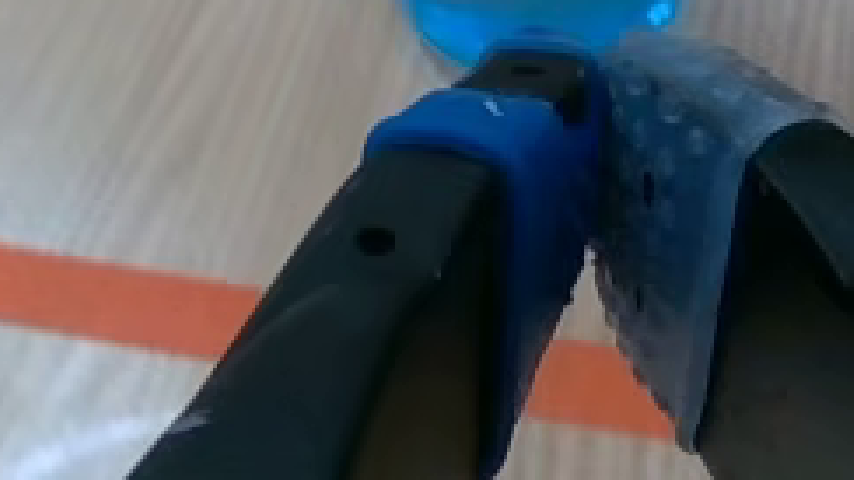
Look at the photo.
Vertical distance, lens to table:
0.268m
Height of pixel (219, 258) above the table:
0.000m
